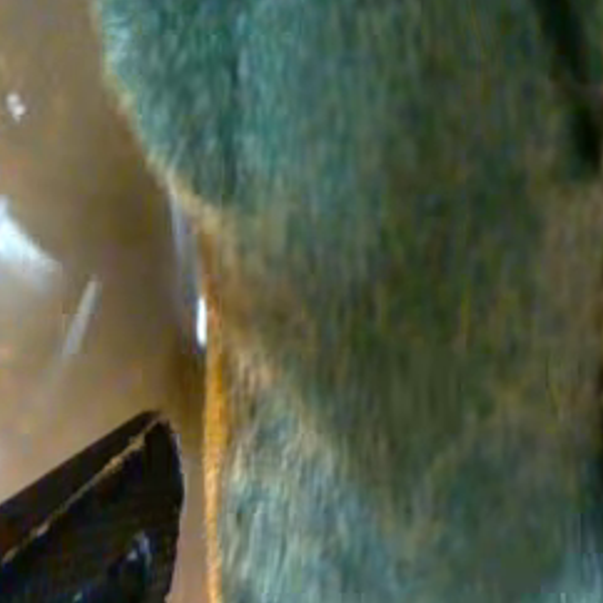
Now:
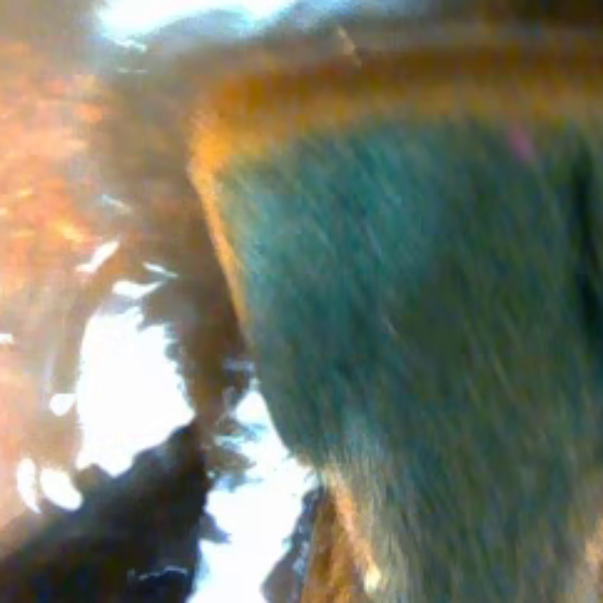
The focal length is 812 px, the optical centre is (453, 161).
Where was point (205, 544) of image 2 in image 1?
moved
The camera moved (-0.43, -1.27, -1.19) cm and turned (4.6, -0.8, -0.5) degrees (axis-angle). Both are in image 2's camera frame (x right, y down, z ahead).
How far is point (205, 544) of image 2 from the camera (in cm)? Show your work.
Match in image 1: it moved, so can't triangulate
Depth by eye ≈ 8.8 cm
